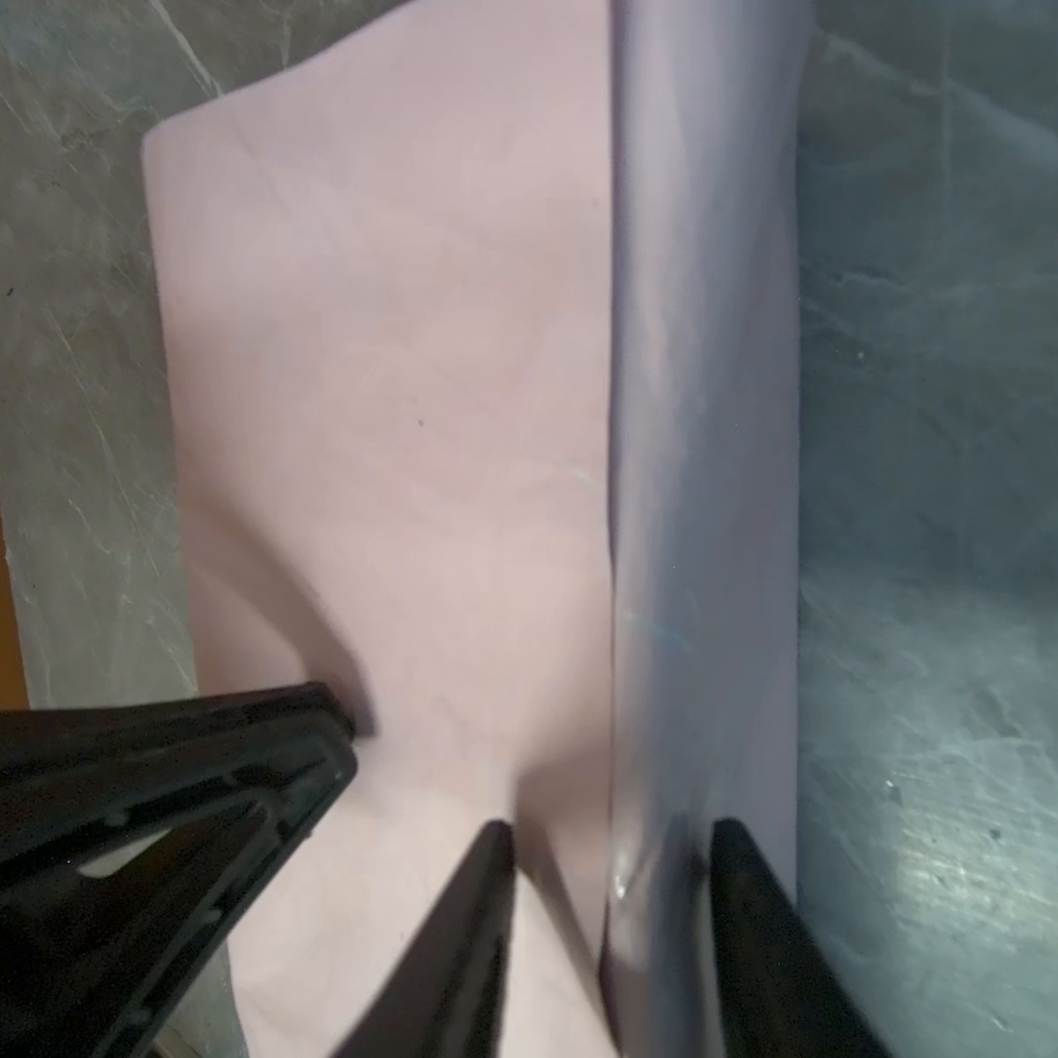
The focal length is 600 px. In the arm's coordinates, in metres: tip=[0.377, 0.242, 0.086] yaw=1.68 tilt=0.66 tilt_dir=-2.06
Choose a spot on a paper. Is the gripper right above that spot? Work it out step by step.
Paper: pixel (486, 534)
Going straight down, the gripper lands at: (606, 850)
Error right in the picture: about -0.015 m
Error up in the picture: about 0.047 m
Picture right, in the arm's axes = (cos(yaw), sin(yaw)) = (cos(1.68), sin(1.68)) = (-0.109, 0.994)
Picture up, in the arm's axes = (-sin(yaw), cos(yaw)) = (-0.994, -0.109)
Move = error right * picture right + error up * picture up = -0.015 * (-0.109, 0.994) + 0.047 * (-0.994, -0.109) = (-0.045, -0.020) m
Goal = tip + move = (0.377, 0.242) + (-0.045, -0.020) = (0.332, 0.222) m
Distance to move = sqrt((-0.045)^2 + (-0.020)^2) = 0.049 m
Lined up (within 0.02 m)? 0.049 >= 0.02, so no
